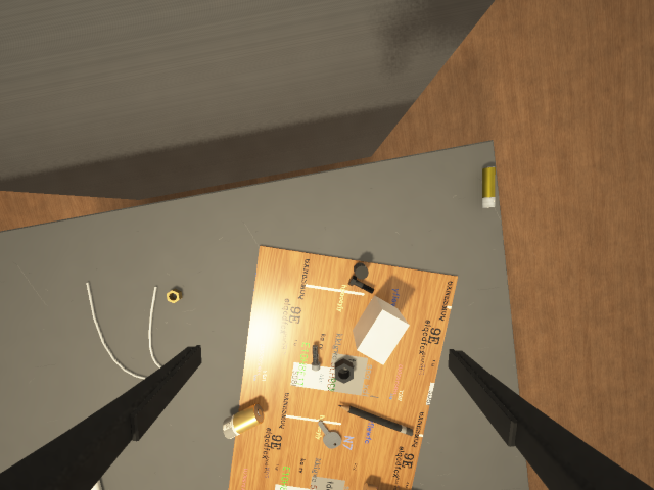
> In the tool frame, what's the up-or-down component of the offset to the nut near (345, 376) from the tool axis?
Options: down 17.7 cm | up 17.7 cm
down 17.7 cm
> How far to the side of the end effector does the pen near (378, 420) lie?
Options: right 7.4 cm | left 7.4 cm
right 7.4 cm
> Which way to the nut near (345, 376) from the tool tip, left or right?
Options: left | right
right
